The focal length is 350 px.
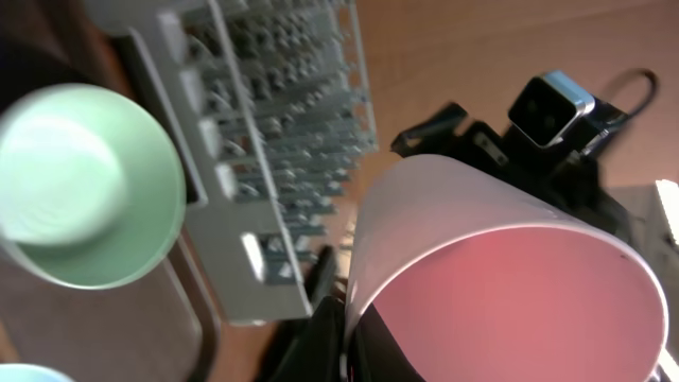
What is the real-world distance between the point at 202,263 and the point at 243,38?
0.282 metres

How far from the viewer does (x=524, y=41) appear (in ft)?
2.490

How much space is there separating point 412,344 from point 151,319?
24.9cm

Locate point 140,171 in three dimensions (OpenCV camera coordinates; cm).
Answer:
(-15.1, -1.5, 25.5)

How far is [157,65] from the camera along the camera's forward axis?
0.260 meters

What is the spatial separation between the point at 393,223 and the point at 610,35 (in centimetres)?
89.1

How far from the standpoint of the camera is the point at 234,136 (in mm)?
283

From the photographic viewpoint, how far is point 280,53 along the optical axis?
51.1 cm

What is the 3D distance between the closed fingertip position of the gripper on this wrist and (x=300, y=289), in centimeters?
25.7

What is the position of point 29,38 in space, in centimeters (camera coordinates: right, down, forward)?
(-19.4, -9.5, 21.2)

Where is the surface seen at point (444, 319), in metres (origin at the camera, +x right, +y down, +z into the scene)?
(0.040, 0.051, 0.135)

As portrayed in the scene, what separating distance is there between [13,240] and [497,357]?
25.6cm

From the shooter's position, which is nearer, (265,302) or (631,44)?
(265,302)

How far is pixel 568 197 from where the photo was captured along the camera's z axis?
25.9cm

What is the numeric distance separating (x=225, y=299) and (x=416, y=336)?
0.287 meters

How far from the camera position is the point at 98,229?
0.798ft

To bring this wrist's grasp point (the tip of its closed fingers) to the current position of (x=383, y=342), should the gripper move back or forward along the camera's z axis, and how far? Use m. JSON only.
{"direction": "back", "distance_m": 0.027}

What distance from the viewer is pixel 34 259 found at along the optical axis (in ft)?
0.677

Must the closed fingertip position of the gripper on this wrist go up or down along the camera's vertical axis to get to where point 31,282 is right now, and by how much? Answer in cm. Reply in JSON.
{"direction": "down", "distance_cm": 2.1}

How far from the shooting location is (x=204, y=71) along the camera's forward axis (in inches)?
10.29

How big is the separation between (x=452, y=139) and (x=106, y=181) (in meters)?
0.276

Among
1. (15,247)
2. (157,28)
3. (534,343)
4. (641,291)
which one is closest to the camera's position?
(641,291)

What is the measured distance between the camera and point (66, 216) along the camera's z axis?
22.4cm

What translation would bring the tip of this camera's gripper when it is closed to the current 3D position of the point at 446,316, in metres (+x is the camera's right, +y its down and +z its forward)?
(0.042, 0.016, 0.041)

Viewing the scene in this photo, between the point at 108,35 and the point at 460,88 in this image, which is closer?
the point at 108,35

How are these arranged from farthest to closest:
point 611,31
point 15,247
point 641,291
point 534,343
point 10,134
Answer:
1. point 611,31
2. point 10,134
3. point 15,247
4. point 534,343
5. point 641,291

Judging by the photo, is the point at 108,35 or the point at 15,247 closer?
the point at 15,247
